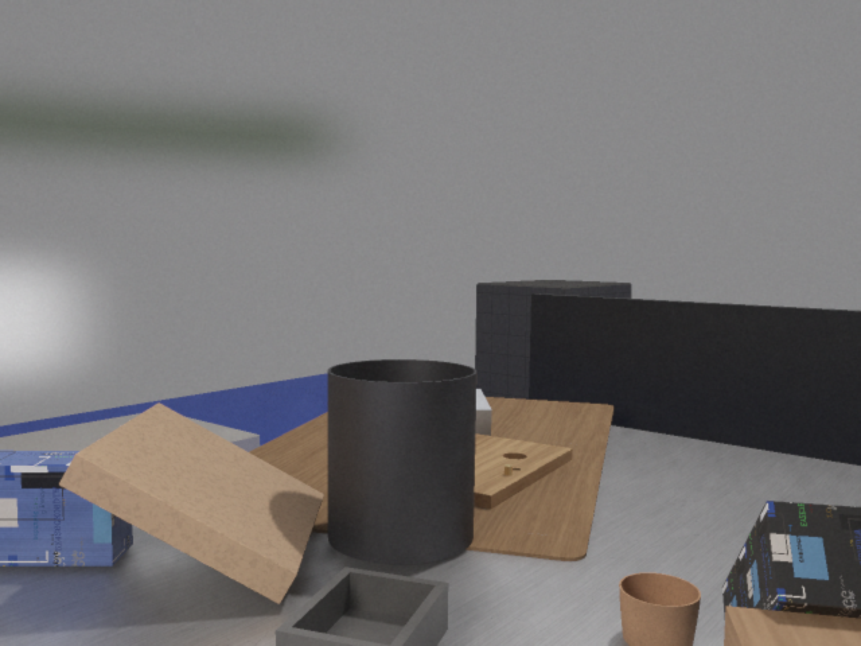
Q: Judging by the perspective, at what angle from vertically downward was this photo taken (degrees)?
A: 85
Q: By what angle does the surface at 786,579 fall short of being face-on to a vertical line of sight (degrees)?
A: 49
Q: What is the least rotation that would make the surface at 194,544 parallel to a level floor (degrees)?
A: 90
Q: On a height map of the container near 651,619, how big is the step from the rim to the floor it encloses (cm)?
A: 2.9
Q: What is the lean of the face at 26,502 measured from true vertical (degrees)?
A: 0
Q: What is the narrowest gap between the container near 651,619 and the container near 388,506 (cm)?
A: 14.6
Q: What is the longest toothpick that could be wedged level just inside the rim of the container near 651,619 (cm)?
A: 4.5
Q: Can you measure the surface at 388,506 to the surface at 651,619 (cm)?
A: 20.3
